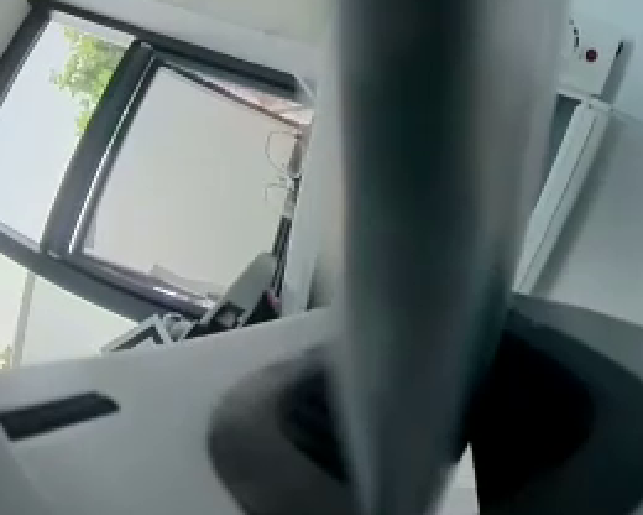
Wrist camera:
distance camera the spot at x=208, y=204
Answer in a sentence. In camera coordinates, the spot at x=208, y=204 has a depth of 152.6 cm.
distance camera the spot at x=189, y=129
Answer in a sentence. In camera coordinates, the spot at x=189, y=129 has a depth of 150.1 cm.
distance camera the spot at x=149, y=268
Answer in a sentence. In camera coordinates, the spot at x=149, y=268 has a depth of 150.0 cm.
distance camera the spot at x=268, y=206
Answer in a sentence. In camera coordinates, the spot at x=268, y=206 has a depth of 157.4 cm.
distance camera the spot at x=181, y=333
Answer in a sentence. In camera coordinates, the spot at x=181, y=333 has a depth of 38.3 cm.
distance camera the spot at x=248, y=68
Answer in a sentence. In camera coordinates, the spot at x=248, y=68 has a depth of 133.0 cm.
